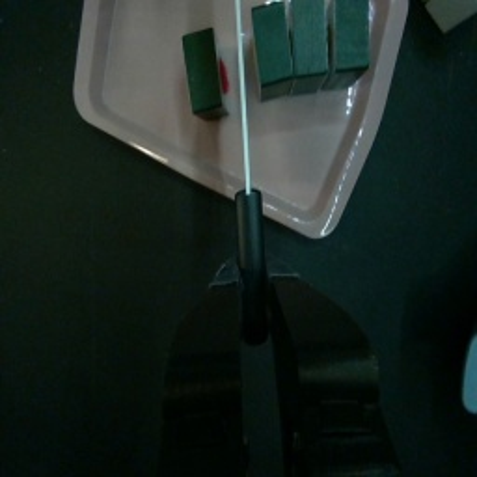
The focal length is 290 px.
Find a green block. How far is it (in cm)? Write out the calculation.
Position in the image: (299, 38)
Edge pixels: (293, 47), (327, 47)
Size in the image = 327 - 293 = 34 px
True size ≈ 2.0 cm
Depth = focal length × true size / size in the image = 290 × 2.0 / 34 = 17.1 cm
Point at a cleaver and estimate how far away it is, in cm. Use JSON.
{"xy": [250, 231], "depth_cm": 12.0}
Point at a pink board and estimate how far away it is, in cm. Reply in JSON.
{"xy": [131, 116], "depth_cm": 22.0}
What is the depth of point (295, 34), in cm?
17.4
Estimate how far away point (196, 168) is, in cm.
21.4
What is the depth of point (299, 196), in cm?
21.7
